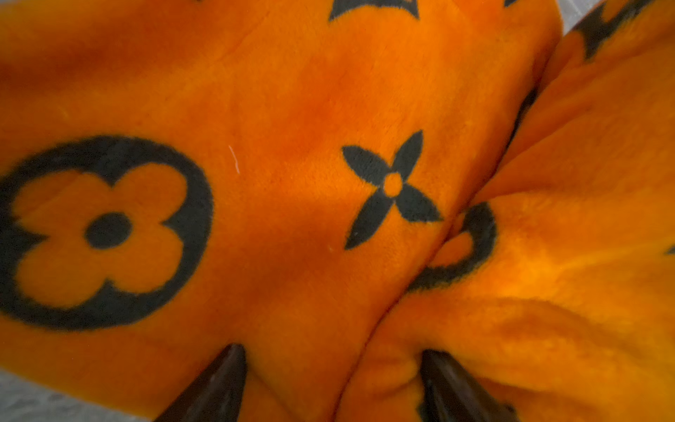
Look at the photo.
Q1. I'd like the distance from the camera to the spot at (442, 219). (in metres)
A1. Maybe 0.105 metres.

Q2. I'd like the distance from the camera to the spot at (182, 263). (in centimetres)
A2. Looks like 8.4 centimetres.

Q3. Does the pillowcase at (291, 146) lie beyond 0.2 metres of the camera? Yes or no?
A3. No.

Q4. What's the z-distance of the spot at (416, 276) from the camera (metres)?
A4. I'd estimate 0.097 metres.

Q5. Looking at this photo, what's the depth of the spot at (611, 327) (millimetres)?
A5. I'd estimate 68 millimetres.

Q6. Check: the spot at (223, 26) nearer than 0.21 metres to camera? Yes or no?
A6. Yes.

